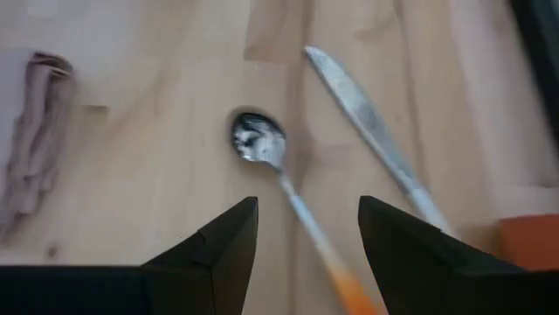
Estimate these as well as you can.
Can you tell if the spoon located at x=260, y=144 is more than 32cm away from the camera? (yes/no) no
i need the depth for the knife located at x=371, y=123 19.8cm
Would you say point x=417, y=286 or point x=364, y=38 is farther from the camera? point x=364, y=38
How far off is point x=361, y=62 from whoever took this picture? 22.0cm
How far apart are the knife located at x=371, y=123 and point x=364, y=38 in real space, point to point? 8.0cm
